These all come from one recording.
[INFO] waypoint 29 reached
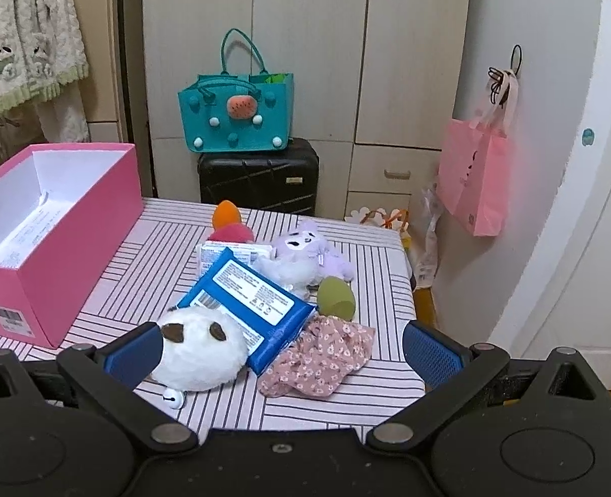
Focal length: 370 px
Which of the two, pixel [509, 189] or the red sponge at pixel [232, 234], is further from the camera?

pixel [509, 189]

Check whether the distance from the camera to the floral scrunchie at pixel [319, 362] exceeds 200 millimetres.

yes

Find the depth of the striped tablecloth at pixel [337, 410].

313 millimetres

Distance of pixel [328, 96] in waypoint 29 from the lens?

1150 millimetres

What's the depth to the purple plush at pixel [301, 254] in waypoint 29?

419 millimetres

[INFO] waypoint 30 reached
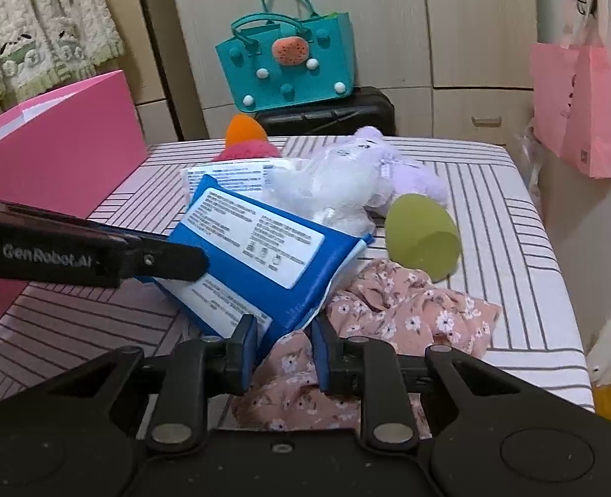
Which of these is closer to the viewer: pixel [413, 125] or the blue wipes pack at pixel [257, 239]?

the blue wipes pack at pixel [257, 239]

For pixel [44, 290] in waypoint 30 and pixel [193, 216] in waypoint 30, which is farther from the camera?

pixel [44, 290] in waypoint 30

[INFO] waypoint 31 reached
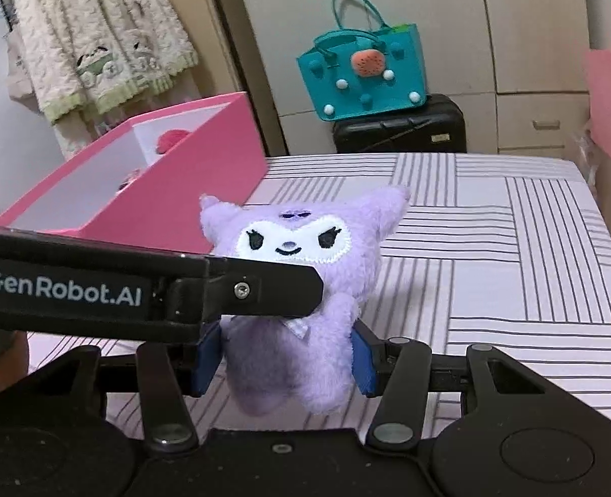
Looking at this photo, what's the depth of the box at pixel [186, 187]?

323 millimetres

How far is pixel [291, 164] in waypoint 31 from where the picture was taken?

482 millimetres

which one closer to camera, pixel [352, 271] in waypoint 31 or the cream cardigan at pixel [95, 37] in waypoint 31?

pixel [352, 271] in waypoint 31

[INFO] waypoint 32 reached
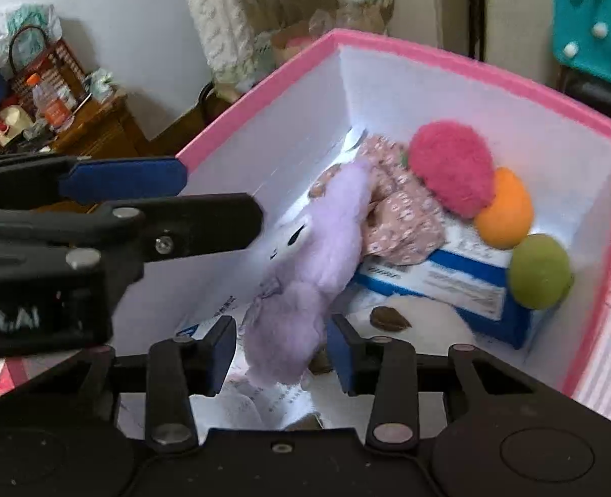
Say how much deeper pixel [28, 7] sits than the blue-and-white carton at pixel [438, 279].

456 millimetres

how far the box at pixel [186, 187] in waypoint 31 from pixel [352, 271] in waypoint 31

230 millimetres

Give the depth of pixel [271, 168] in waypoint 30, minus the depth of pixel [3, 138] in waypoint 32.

-495 millimetres

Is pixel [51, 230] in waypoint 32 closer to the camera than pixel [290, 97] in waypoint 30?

yes

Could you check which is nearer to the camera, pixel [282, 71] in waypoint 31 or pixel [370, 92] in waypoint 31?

pixel [370, 92] in waypoint 31

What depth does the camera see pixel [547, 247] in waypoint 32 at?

177 millimetres

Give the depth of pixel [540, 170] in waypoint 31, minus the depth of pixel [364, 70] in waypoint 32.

102 millimetres

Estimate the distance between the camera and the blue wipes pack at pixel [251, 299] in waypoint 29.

368 millimetres

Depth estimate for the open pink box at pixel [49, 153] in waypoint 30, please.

256 millimetres

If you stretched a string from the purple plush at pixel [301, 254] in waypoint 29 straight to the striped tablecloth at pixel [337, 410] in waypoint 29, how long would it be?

177 millimetres

